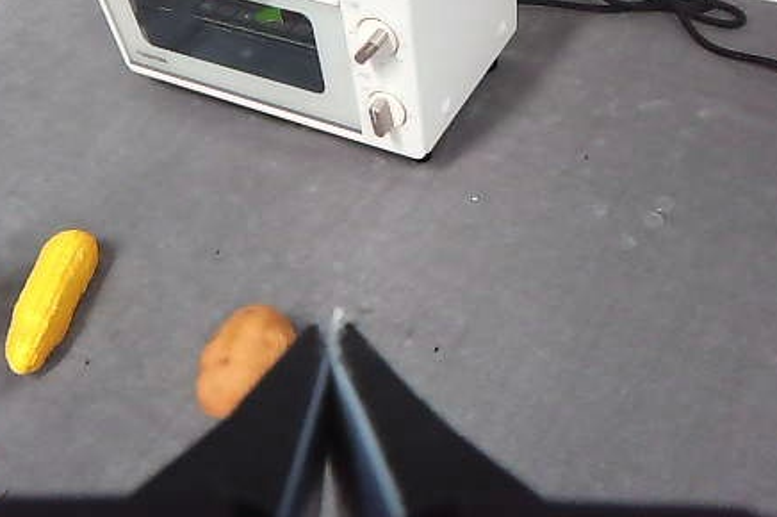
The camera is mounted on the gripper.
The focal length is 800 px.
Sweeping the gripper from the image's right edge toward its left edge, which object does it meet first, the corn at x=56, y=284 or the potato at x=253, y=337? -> the potato
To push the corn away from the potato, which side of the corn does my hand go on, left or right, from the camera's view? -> right
